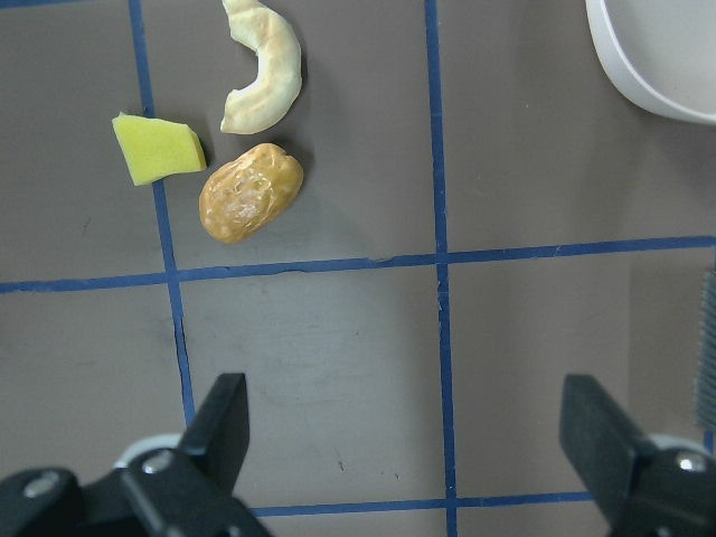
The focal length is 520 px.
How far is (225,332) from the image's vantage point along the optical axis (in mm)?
464

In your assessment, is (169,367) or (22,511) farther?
(169,367)

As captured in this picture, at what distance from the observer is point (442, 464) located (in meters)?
0.473

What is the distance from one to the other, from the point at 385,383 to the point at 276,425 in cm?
10.7

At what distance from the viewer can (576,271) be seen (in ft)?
1.470

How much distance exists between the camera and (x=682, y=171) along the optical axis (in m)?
0.435

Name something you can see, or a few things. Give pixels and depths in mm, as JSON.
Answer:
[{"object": "wedge", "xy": [160, 148], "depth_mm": 414}, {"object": "crescent", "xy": [263, 69], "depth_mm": 403}, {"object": "chunk", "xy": [250, 192], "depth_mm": 398}]

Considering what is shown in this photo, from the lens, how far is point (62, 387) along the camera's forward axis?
0.474 m

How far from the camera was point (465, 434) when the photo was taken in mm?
468

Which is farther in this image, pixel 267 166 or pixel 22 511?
pixel 267 166

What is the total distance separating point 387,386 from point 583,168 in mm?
253

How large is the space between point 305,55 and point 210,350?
0.882ft

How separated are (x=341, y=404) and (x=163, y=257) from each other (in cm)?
20.5

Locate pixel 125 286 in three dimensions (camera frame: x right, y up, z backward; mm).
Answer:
(-211, -18, -461)

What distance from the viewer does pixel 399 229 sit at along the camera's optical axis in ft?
1.466

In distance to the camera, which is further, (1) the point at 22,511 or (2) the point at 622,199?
(2) the point at 622,199

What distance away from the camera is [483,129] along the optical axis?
434mm

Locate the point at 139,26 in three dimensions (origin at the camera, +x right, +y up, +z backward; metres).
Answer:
(-0.186, 0.200, -0.429)
